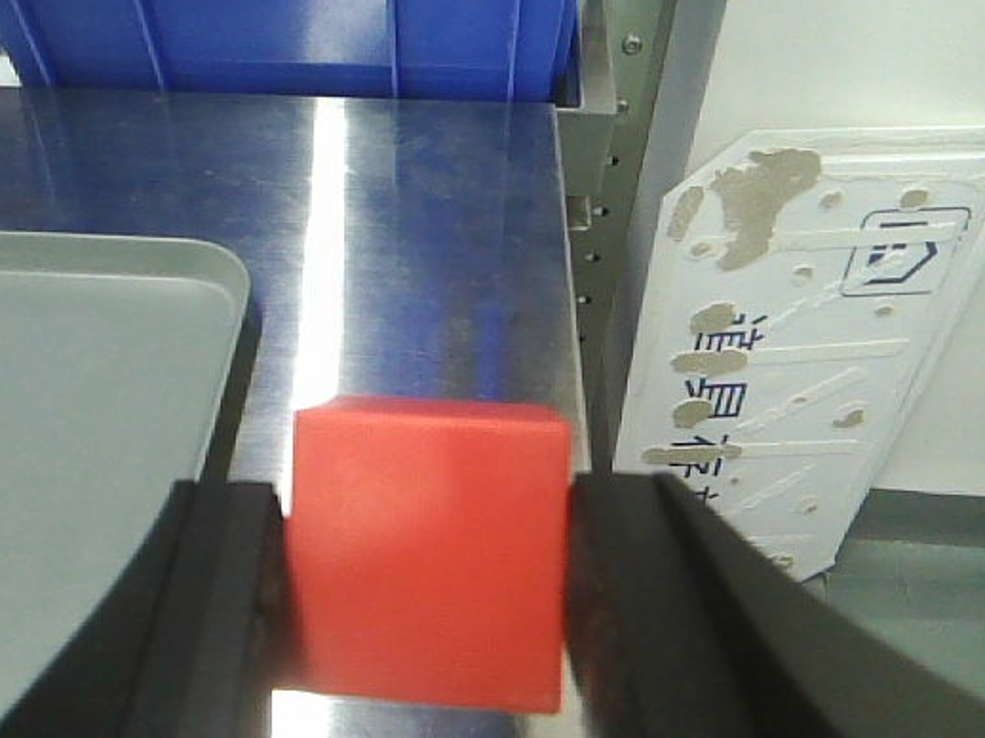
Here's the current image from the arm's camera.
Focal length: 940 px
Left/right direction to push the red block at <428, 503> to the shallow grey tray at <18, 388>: left.
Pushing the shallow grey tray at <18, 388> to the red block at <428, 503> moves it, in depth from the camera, closer
